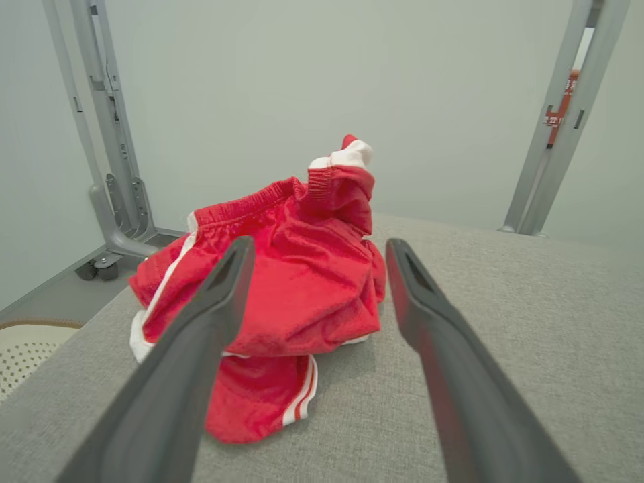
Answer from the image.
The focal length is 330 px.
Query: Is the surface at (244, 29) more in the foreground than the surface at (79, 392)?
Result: No.
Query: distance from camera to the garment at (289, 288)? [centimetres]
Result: 21.8 centimetres.
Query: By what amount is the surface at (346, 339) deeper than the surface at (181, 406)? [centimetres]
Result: 16.3 centimetres.
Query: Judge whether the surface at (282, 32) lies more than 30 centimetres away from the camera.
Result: Yes.
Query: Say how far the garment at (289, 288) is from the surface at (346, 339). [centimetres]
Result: 5.1 centimetres.
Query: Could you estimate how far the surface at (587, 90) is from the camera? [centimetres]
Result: 58.5 centimetres.
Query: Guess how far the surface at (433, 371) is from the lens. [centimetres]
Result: 7.4 centimetres.
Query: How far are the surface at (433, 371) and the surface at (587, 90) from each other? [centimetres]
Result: 74.6 centimetres.
